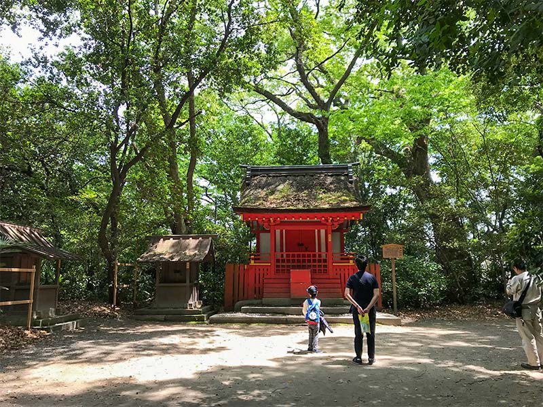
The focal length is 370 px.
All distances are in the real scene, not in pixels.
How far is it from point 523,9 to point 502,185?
12.6m

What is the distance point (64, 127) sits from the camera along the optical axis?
1153 centimetres

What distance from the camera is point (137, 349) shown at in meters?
6.76

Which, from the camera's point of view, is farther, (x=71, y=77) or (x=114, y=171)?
(x=114, y=171)

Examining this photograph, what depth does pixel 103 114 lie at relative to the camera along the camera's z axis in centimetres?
948

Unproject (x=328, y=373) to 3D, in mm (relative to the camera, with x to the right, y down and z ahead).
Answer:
(771, 2285, 5016)

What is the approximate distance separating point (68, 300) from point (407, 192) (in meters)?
14.0

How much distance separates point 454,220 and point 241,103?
603 inches

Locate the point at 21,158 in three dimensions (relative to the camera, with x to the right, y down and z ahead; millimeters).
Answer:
(-7843, -1415, 11703)

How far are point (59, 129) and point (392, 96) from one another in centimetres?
1448

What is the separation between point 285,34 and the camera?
20.2m

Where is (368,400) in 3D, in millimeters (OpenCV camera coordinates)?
(1029, 2097, 3969)

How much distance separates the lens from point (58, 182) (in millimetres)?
13078

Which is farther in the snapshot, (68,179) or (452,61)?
(68,179)

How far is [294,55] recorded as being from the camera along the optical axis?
19.9 meters

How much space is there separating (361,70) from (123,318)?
15856 mm

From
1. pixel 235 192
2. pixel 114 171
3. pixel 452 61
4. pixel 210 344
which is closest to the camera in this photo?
pixel 452 61

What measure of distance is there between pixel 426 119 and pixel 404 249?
18.7 feet

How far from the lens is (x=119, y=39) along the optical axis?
1055cm

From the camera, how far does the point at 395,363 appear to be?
5570 millimetres

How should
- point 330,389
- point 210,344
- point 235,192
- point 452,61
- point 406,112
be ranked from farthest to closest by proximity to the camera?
point 235,192 → point 406,112 → point 210,344 → point 452,61 → point 330,389

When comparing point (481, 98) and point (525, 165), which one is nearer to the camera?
point (481, 98)

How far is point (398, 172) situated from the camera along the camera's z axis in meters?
15.7
